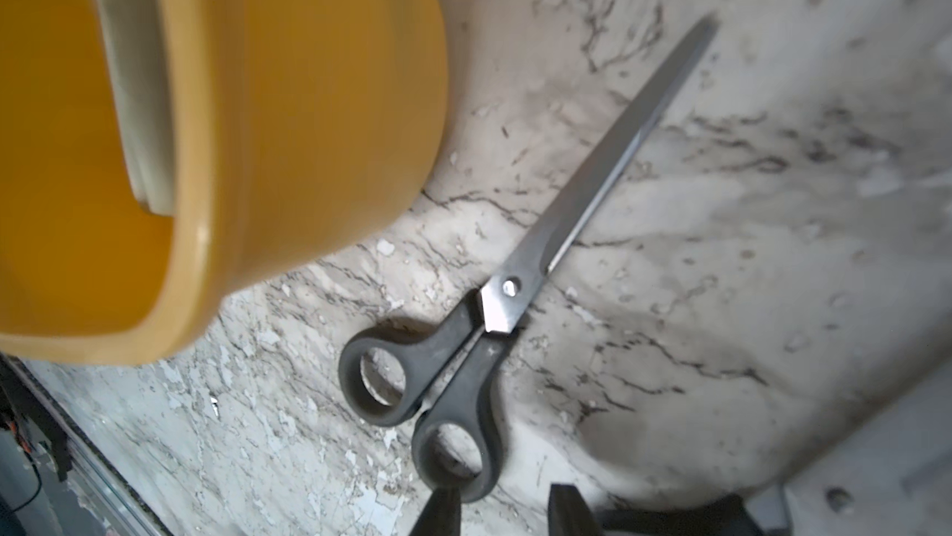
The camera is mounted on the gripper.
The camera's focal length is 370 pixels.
Does a band rising from the image's bottom edge touch the scissors located at column 489, row 312 before it touches the yellow canister located at column 54, row 209?
Answer: yes
Looking at this photo, which side of the yellow canister located at column 54, row 209 holds the scissors located at column 489, row 312, left or right?
Answer: right
Counting pixel rows from the top of the image, which of the scissors located at column 489, row 312 or the yellow canister located at column 54, row 209 has the lower row index?
Answer: the yellow canister
If the right half of the photo were blacked out, could you still see the yellow canister located at column 54, row 209?
Answer: yes
